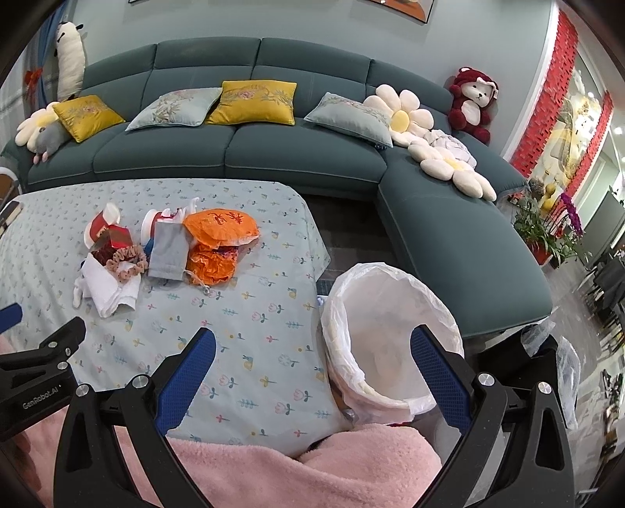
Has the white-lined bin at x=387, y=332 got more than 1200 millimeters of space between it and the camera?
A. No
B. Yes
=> A.
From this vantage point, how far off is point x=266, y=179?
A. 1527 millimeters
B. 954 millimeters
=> B.
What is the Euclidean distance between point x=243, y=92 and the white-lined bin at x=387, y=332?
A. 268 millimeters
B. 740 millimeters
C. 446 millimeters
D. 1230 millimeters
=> D.
